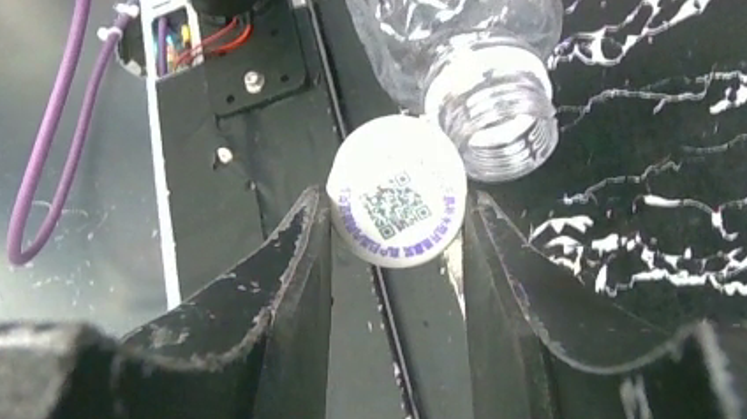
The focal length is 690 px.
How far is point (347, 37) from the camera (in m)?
0.490
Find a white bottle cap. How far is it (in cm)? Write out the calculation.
Location: (395, 183)
Edge pixels: (396, 115), (396, 266)
Size in pixels = 266 - 115 = 151 px
Physical size ~ 3.2 cm
Distance = focal length * physical size / size in pixels = 690 * 3.2 / 151 = 14.6 cm
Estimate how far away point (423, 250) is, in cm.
14.3
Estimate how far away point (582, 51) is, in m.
0.438
